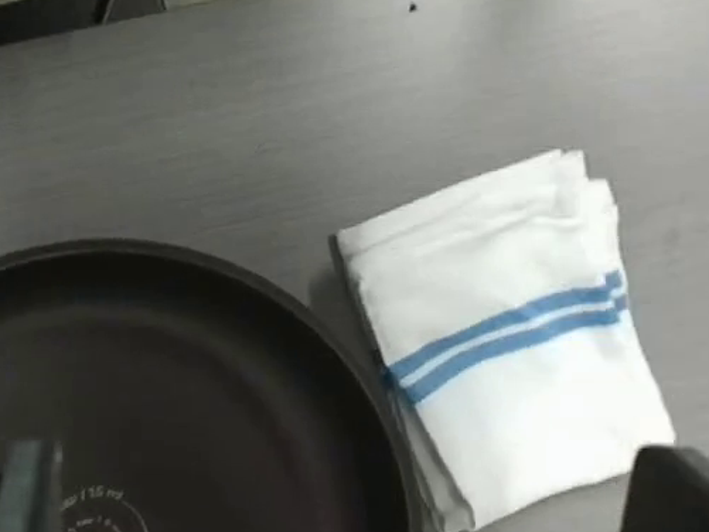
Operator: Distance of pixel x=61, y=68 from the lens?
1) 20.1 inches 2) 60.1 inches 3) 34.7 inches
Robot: 1
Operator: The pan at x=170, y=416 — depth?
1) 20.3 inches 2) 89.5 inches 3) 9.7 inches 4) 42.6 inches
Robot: 1
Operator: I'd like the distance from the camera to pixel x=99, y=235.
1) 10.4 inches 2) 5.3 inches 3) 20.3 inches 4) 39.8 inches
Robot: 3
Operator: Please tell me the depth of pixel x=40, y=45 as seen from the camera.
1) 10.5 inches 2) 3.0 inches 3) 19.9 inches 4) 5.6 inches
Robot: 3
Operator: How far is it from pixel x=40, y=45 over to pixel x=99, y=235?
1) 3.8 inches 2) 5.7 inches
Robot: 1
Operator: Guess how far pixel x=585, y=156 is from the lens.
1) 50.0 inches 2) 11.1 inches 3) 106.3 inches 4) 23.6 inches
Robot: 4
